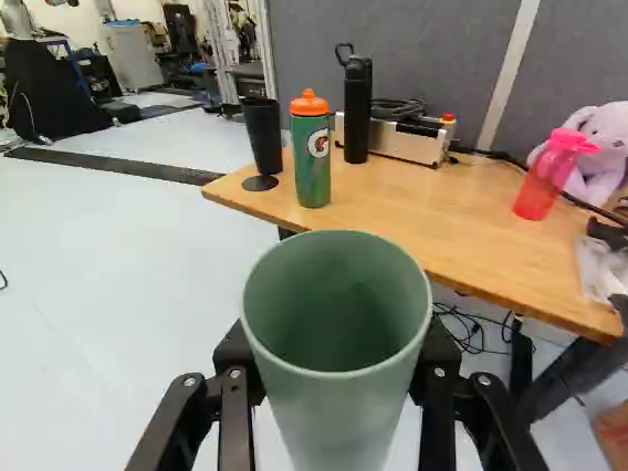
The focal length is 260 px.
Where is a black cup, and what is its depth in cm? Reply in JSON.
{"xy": [261, 113], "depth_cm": 57.7}
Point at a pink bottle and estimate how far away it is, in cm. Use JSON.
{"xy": [552, 168], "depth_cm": 48.1}
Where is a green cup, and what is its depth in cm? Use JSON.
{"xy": [335, 310], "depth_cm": 15.4}
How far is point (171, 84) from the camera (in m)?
5.24
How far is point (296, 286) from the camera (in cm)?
13.9
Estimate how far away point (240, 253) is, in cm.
143.1
